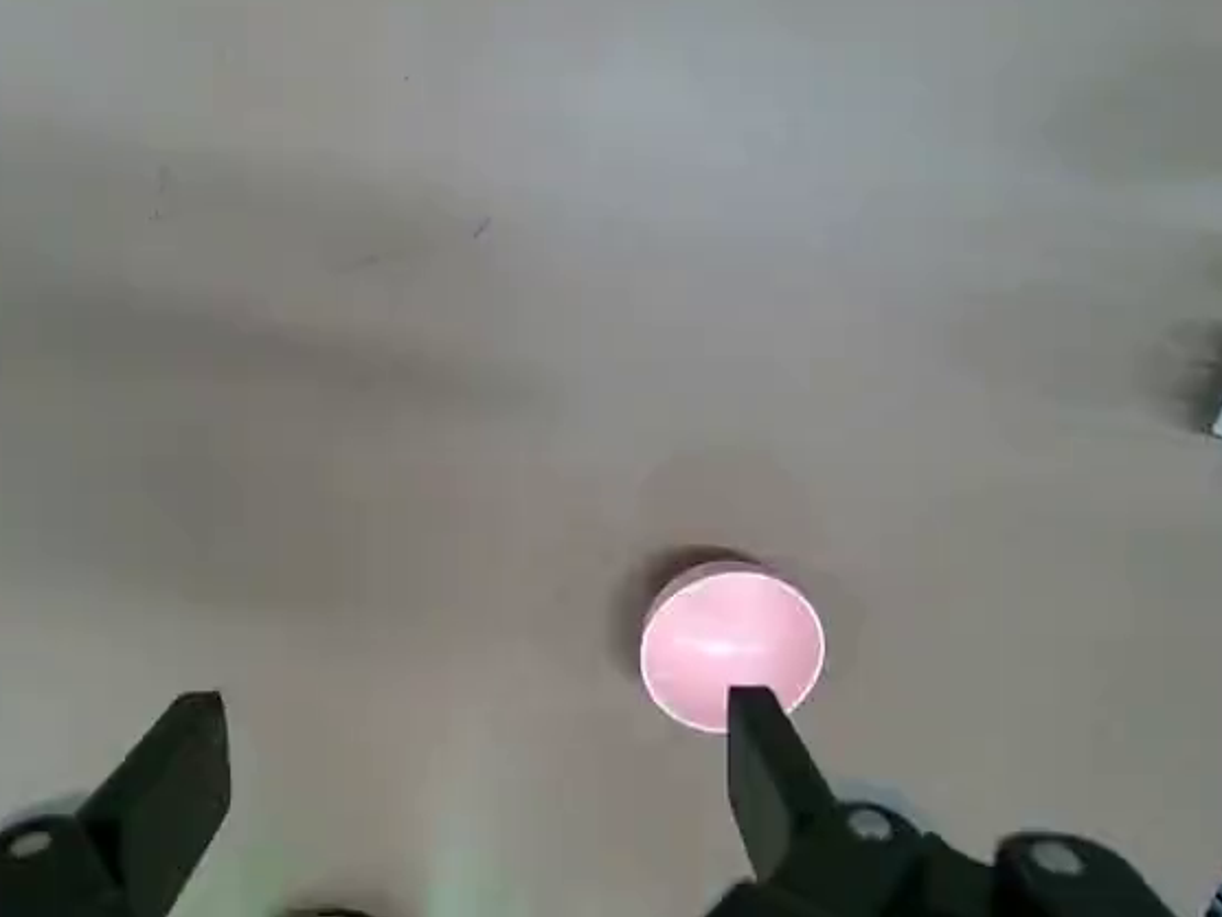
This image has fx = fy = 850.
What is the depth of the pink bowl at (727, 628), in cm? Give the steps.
True span ≈ 11.9 cm
Opposite edges: (641, 647), (823, 647)
Span in pixels = 823 - 641 = 182 px
Distance from the camera = focal length · true span / span in pixels = 850 · 11.9 / 182 = 55.6 cm
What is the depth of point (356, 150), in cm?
51.5
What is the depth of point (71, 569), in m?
0.593
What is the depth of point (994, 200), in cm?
52.3
